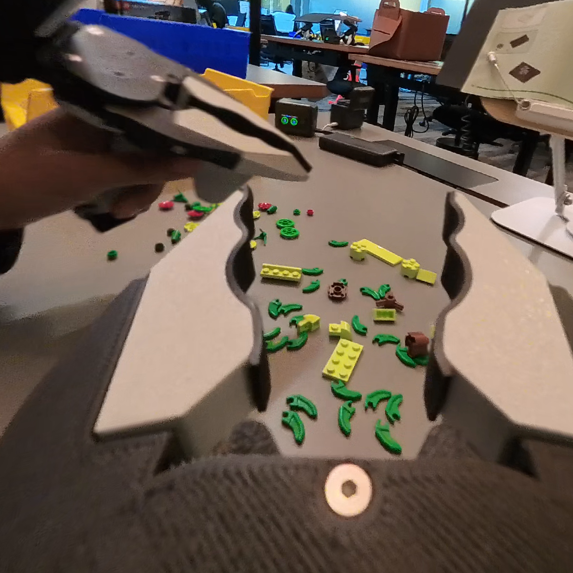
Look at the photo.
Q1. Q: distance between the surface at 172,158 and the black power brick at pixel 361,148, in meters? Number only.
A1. 0.425

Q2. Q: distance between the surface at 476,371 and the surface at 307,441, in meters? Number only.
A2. 0.156

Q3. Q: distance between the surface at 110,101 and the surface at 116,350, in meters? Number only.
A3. 0.165

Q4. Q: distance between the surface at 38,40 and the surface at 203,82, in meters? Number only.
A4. 0.093

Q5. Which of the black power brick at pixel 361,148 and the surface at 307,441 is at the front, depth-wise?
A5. surface at 307,441

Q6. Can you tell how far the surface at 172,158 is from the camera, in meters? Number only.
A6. 0.237

